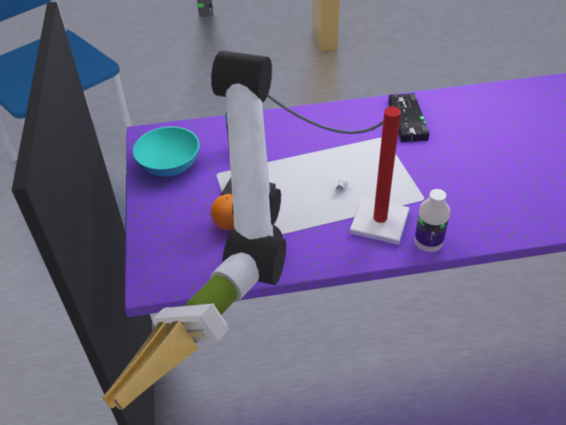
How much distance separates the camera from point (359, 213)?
1341 mm

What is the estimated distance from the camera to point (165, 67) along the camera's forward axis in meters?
3.271

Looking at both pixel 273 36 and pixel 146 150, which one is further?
pixel 273 36

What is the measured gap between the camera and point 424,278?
7.475ft

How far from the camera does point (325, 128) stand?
3.974 feet

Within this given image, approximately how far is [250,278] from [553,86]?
3.778ft

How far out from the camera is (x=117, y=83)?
248.8 centimetres

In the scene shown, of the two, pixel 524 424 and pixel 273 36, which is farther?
pixel 273 36

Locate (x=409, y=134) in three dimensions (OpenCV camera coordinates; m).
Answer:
(0.298, -0.183, 1.508)

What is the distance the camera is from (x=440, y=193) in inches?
47.74

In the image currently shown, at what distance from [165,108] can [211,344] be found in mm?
1341

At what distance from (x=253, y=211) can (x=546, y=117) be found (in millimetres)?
978

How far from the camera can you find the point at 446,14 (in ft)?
11.696

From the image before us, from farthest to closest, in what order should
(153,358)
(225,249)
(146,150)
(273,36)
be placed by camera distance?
(273,36), (146,150), (225,249), (153,358)

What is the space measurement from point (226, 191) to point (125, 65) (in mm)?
2137

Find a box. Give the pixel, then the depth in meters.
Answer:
[409,117], 1.552 meters

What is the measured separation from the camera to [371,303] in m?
2.210

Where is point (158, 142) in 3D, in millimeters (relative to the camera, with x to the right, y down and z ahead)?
(-293, -163, 1510)

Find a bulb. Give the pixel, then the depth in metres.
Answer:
[341,185], 1.398 metres
